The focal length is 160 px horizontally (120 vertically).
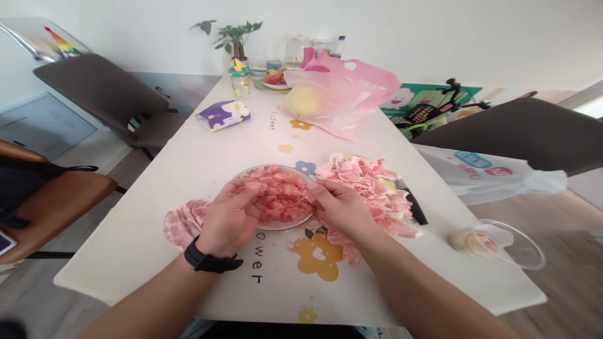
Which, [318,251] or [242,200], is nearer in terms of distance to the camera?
[242,200]

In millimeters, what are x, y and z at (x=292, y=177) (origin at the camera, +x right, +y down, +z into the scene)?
(-22, 24, 351)

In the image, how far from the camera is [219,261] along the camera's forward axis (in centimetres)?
17.5

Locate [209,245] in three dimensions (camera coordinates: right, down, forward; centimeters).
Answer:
(-11.4, 12.5, 17.3)

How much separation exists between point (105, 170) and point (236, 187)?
64.37 inches

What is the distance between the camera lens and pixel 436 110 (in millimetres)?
1315

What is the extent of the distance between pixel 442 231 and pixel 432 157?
0.500m

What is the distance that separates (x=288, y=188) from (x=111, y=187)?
0.908 m

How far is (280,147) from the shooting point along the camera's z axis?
0.494 meters

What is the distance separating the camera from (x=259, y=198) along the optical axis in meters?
0.266

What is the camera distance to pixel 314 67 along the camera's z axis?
591mm

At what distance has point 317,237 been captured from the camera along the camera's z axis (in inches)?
12.49

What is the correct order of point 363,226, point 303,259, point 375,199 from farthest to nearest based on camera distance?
point 375,199 → point 303,259 → point 363,226

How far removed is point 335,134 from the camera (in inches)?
21.96

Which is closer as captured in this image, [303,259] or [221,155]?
[303,259]

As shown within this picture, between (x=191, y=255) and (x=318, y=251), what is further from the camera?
(x=318, y=251)

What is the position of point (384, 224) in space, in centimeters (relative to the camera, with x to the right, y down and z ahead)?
(16.1, 14.6, 34.4)

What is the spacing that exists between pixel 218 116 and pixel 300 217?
0.488 m

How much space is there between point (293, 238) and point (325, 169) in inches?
8.73

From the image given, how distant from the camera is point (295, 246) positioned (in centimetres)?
29.7

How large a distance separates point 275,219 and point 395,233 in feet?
0.748

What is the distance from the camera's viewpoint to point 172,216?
0.782 ft

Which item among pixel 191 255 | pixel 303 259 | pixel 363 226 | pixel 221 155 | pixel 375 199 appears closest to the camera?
pixel 191 255
